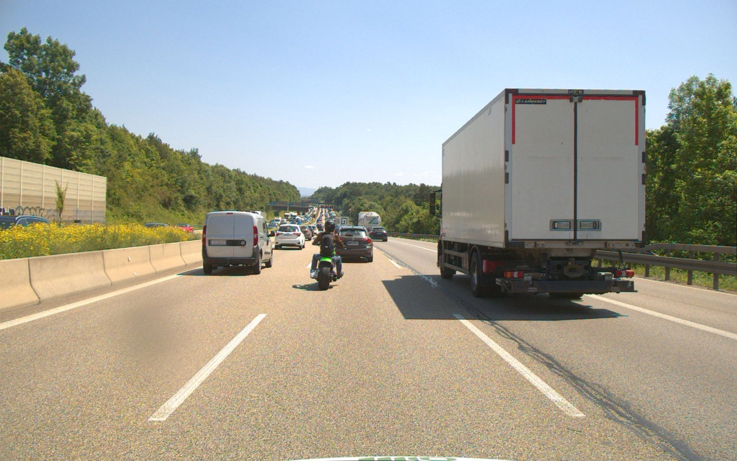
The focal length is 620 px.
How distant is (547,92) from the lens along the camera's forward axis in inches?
423

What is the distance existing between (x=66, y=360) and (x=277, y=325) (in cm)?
331

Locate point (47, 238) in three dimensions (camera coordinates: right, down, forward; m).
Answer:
(-7.51, 0.26, 14.22)

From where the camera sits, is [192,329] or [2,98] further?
[2,98]

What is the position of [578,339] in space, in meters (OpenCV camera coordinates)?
(2.87, 1.51, 8.71)

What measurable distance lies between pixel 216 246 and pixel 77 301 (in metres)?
6.09

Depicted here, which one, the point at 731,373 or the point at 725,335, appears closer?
the point at 731,373

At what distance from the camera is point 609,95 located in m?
10.9

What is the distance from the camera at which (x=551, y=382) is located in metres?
6.25

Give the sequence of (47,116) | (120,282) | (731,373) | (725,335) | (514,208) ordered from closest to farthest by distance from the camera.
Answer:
(731,373), (725,335), (514,208), (120,282), (47,116)

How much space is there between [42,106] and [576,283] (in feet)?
199

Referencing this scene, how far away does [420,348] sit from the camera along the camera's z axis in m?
7.89

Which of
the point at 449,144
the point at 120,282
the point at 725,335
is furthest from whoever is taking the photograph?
the point at 449,144

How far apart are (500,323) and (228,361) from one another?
481cm

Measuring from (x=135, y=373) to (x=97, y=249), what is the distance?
1085cm

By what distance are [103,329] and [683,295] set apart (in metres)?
12.7

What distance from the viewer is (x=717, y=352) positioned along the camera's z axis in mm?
7976

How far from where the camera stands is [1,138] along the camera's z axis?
54.9 meters

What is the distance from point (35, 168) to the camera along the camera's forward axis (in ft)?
171

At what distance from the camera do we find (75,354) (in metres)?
7.39

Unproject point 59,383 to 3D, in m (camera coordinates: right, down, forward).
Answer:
(-3.07, 1.45, 6.04)

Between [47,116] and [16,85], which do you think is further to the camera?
[47,116]

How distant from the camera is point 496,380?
631 cm
